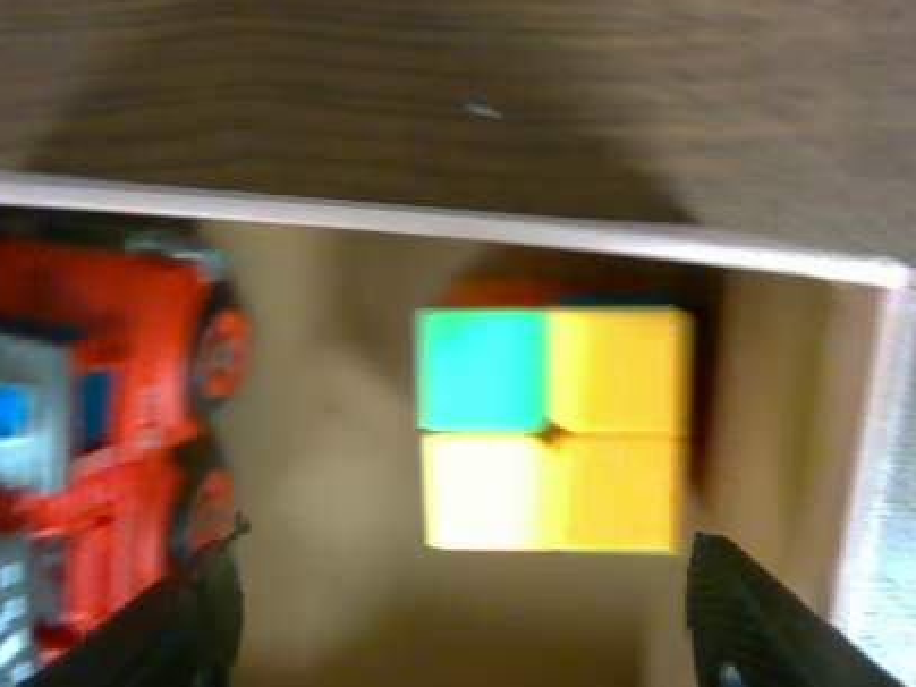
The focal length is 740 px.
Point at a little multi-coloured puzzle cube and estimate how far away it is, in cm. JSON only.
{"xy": [554, 384], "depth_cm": 14.2}
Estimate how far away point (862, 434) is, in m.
0.09
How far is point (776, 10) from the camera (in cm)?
17.6
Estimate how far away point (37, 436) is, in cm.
13.5
